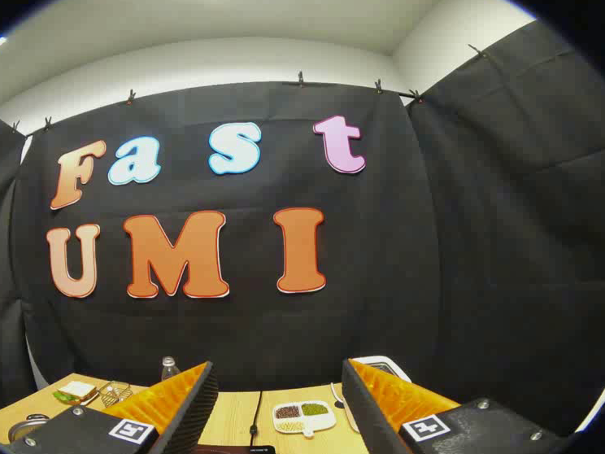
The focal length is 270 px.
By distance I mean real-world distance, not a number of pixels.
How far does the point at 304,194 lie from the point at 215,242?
357 millimetres

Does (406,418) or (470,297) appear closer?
(406,418)

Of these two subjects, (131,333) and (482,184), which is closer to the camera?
(131,333)

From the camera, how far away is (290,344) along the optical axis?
30.70 inches

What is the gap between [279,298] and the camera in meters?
0.808

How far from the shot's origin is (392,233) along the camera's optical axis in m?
0.932

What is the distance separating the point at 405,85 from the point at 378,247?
1253 millimetres

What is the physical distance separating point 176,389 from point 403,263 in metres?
0.930

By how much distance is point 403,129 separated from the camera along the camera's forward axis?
109.5 cm

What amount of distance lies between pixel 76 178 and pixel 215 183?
62.7 cm

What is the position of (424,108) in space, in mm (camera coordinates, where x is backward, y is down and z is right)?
(-1083, -687, 623)

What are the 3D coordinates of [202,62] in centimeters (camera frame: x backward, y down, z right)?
(-109.3, -106.9, -51.6)

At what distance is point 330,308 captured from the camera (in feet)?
2.726

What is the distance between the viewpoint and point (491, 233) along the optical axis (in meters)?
0.752

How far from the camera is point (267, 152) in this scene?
923mm

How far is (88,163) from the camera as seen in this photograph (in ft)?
2.523

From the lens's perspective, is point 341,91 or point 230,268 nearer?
point 230,268
